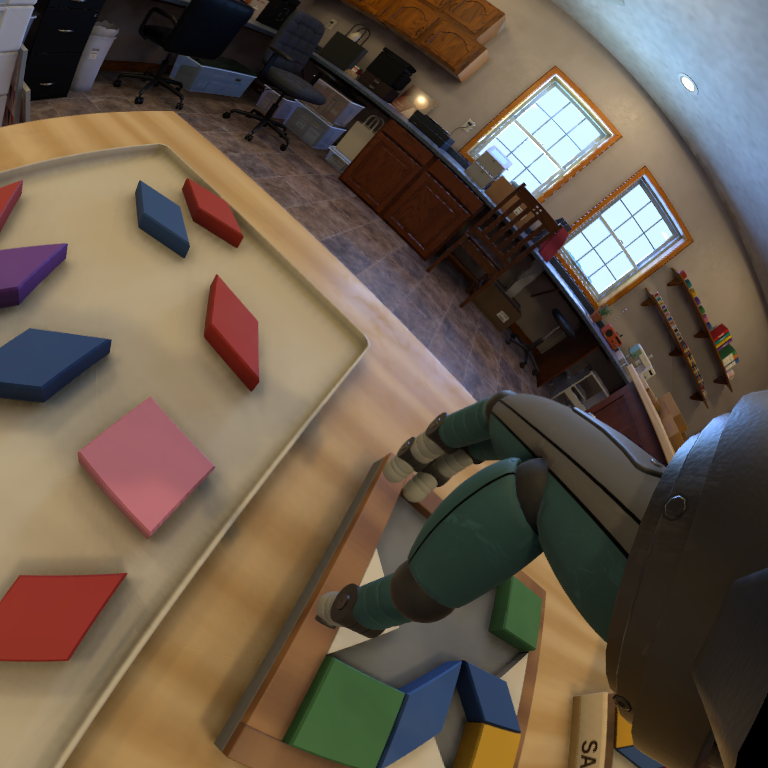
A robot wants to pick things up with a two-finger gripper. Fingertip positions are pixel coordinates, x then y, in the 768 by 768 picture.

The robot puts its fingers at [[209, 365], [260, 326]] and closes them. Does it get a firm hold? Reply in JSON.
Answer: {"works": true}

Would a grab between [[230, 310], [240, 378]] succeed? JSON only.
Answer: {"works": false, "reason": "too_narrow"}

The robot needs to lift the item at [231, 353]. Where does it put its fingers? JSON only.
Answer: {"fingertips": [[186, 357], [258, 310]]}

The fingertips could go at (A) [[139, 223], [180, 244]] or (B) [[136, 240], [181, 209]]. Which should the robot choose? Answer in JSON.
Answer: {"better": "B", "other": "too_narrow"}

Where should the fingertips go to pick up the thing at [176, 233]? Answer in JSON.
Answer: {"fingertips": [[117, 217], [197, 234]]}

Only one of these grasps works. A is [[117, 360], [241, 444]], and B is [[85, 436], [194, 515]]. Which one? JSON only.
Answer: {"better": "B", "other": "misses"}

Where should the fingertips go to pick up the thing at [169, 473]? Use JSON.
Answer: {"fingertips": [[100, 416], [195, 521]]}

